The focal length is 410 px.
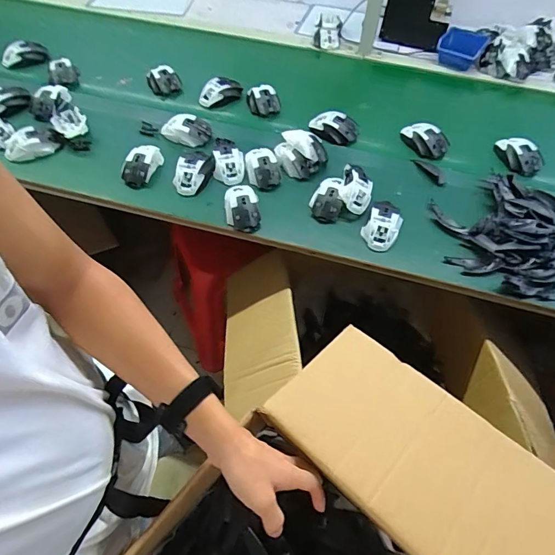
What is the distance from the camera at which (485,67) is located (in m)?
1.158

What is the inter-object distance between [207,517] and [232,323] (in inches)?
18.31

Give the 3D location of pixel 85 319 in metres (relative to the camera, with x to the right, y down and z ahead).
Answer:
(-0.183, 0.040, 0.392)

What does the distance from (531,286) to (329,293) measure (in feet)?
1.451

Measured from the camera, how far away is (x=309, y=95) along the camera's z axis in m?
1.263

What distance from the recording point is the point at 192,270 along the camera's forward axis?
1144 mm

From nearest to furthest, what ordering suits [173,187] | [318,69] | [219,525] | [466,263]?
[219,525], [466,263], [173,187], [318,69]

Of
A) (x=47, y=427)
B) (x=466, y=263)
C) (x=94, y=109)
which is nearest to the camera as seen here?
(x=47, y=427)

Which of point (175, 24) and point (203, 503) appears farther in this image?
point (175, 24)

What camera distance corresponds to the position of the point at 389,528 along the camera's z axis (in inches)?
16.09

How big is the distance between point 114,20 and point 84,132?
537 mm

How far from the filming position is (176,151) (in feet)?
3.005

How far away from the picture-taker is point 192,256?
3.659 feet

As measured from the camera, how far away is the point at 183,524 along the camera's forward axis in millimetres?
498

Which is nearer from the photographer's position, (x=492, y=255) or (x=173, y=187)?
(x=492, y=255)

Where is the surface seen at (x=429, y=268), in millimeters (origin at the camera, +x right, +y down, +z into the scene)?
(287, -17, 773)

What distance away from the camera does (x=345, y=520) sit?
533 millimetres

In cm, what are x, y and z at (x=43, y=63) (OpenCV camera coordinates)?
(-60.5, -55.3, 106.1)

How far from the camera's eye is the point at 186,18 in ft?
3.928

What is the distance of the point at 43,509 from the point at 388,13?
4.660 feet

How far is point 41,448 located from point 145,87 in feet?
3.138

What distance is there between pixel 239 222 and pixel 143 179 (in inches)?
9.17

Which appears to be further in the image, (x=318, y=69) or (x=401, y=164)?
(x=318, y=69)
